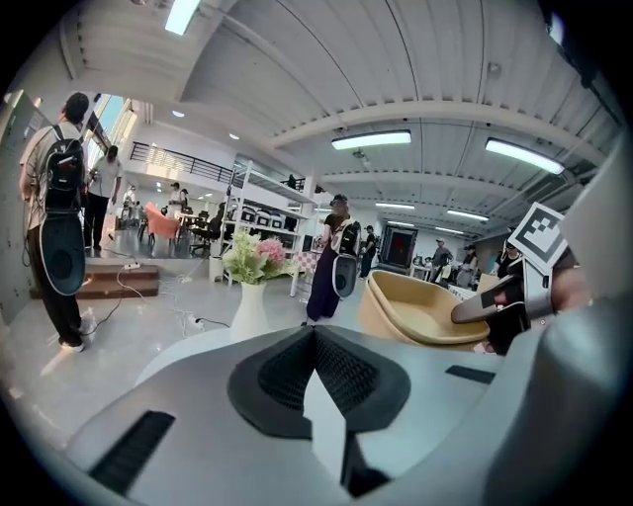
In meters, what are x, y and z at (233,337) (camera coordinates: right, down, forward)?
(-0.187, 0.199, 0.305)

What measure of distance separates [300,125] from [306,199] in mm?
1518

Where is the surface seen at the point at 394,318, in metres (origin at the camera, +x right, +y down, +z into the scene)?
(0.073, 0.057, 0.116)

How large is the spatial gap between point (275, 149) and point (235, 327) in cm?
338.9

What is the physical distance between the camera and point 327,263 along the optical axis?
5.322ft

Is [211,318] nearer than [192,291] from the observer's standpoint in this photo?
Yes

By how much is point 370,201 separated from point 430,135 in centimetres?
328.9

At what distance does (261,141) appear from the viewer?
238.1 cm

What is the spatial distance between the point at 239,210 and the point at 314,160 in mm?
2279

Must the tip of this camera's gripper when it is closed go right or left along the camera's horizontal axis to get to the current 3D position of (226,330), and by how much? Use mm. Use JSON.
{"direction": "left", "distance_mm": 276}

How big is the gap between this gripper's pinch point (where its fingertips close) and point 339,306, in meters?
2.30

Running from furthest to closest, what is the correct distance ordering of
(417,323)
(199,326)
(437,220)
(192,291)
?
(437,220), (192,291), (199,326), (417,323)

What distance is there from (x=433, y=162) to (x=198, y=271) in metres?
4.67

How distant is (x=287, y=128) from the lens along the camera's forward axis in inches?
86.69

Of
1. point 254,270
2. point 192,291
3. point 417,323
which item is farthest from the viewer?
point 192,291

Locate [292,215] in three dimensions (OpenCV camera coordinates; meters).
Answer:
(-0.449, -0.881, 3.296)

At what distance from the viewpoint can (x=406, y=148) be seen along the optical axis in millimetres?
2003

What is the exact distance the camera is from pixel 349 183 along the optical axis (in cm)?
405.2

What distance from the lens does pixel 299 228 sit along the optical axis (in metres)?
3.84

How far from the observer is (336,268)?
1571 millimetres

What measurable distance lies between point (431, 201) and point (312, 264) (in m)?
4.24

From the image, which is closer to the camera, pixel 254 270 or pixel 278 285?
pixel 254 270

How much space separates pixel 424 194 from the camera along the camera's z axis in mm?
3352

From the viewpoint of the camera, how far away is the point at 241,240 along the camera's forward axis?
0.28 meters

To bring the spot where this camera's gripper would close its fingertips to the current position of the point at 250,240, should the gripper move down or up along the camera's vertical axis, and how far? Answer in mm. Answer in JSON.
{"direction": "up", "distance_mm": 82}

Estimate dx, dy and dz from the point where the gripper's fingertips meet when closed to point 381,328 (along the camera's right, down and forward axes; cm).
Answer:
(5.9, 1.8, 1.7)

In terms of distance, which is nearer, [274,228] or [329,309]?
[329,309]
